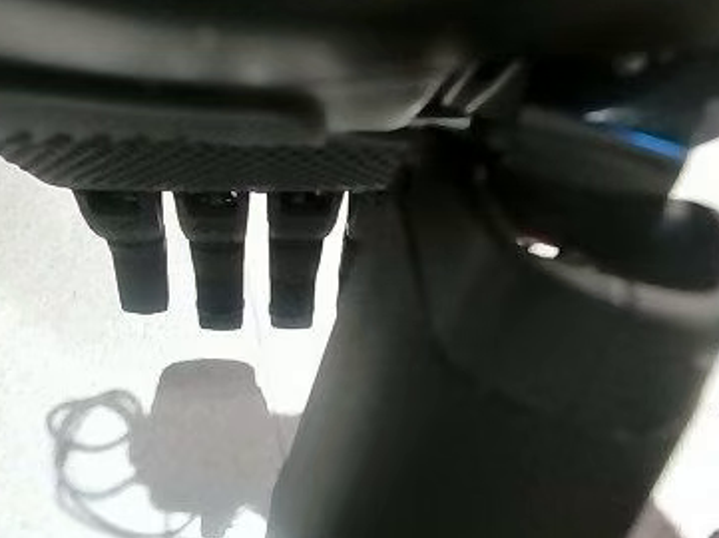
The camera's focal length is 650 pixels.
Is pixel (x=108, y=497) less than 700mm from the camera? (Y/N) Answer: Y
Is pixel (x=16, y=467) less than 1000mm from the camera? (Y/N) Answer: Y
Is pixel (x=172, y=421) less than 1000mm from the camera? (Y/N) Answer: Y
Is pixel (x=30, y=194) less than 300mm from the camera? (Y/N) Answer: N
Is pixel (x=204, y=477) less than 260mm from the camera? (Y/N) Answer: N
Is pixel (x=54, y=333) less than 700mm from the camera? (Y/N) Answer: Y
